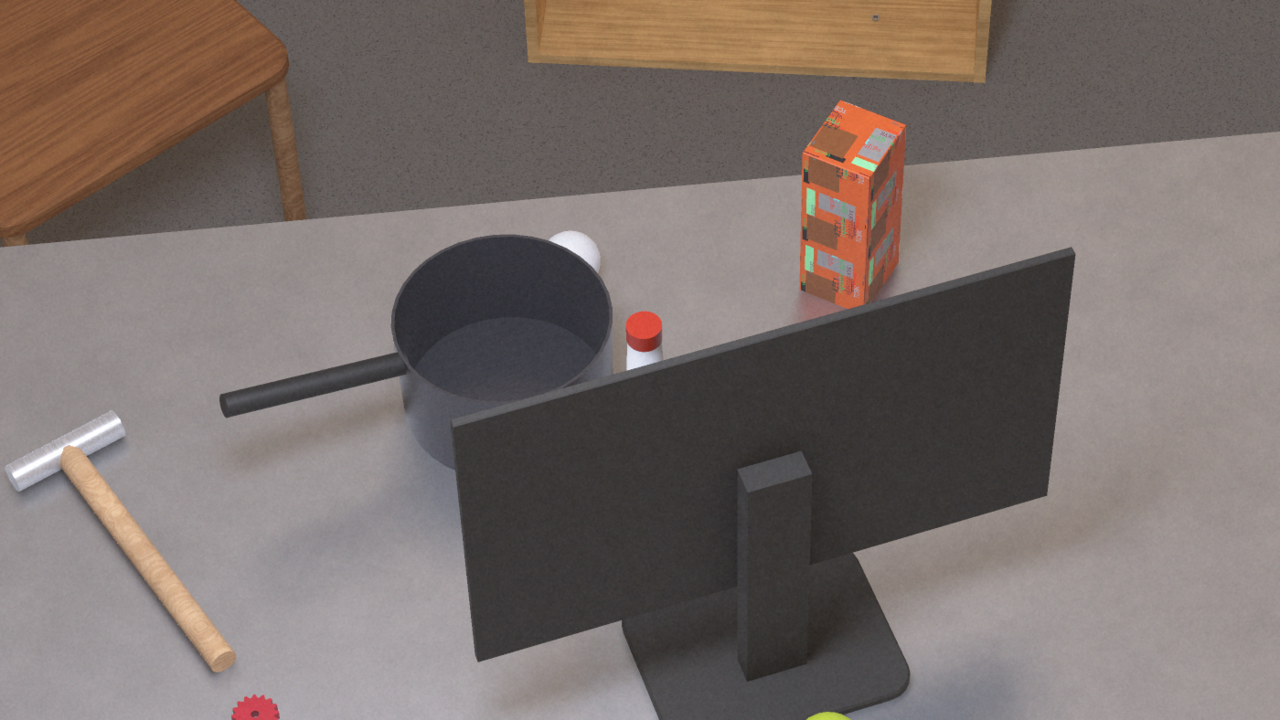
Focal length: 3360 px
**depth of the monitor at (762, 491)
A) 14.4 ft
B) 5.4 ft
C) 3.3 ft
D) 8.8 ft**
D

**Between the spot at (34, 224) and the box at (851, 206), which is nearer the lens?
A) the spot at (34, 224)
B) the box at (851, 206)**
B

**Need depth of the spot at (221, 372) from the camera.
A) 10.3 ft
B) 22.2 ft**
A

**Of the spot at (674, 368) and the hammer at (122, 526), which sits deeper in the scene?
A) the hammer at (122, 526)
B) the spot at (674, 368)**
A

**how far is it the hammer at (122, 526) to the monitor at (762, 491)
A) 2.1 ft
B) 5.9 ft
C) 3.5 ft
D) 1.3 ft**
A

